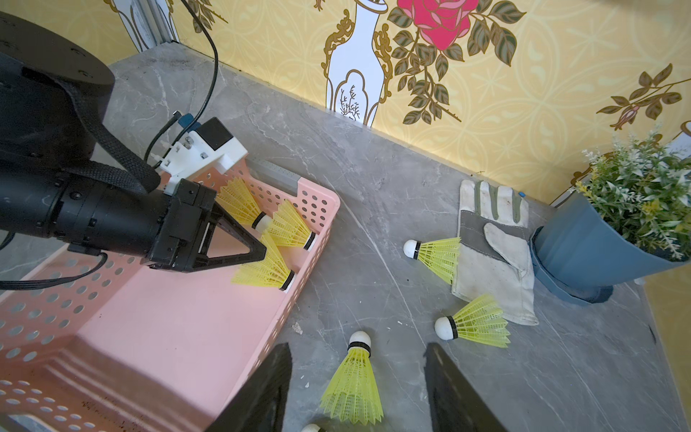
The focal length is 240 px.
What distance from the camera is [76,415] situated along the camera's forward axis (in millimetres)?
213

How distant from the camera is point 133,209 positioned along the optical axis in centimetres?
17.7

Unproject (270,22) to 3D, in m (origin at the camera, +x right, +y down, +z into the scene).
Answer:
(-0.178, -0.389, 0.517)

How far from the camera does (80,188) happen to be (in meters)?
0.161

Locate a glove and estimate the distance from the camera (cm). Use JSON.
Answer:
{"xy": [489, 258], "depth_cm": 40.9}

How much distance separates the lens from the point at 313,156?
1.572ft

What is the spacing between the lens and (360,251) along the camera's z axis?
0.379 m

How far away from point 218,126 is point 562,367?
516 mm

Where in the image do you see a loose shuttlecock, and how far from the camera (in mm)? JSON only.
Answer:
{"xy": [352, 378], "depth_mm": 254}

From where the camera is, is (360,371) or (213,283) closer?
(360,371)

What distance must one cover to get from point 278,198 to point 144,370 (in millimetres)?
231

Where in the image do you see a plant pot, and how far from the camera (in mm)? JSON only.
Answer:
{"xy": [584, 254], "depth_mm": 342}

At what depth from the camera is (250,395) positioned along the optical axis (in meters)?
0.067

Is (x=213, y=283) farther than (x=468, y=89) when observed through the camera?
No

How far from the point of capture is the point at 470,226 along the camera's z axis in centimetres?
44.1

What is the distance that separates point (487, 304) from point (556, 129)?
13.40 inches

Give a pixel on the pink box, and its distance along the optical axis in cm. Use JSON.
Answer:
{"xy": [168, 329], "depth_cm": 27.9}

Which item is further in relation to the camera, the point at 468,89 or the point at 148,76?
the point at 148,76

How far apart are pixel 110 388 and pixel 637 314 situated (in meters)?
0.731

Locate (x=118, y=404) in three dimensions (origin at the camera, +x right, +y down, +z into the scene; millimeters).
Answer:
(-231, 170, 237)

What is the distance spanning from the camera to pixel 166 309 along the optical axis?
290 mm
